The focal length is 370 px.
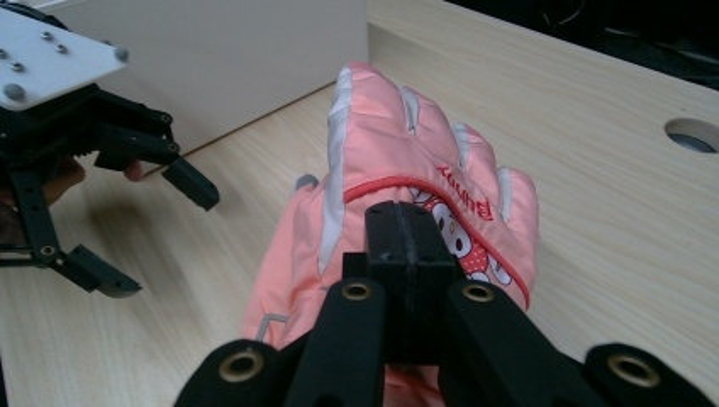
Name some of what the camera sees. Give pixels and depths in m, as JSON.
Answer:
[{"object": "box wall", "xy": [238, 58], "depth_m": 0.329}]

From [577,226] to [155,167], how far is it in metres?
0.36

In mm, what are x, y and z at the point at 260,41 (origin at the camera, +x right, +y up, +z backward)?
(-89, 147, -333)

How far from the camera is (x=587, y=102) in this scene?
36.5 centimetres

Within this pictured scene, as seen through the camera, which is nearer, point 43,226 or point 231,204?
point 43,226

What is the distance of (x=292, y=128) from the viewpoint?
0.37 meters

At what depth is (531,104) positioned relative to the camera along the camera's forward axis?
0.37m

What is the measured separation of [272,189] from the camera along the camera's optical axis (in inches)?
12.32

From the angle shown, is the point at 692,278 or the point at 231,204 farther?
the point at 231,204

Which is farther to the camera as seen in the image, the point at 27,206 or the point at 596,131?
the point at 596,131

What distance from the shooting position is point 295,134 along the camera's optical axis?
0.36 m

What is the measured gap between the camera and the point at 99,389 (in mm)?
216

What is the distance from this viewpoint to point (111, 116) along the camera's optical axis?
23.7 cm

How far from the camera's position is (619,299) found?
231 mm

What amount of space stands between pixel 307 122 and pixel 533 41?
30.4 cm

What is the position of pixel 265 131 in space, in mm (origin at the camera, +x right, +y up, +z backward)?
(-93, 71, -366)

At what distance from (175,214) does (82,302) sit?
0.287ft

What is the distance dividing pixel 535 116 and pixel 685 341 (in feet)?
0.72
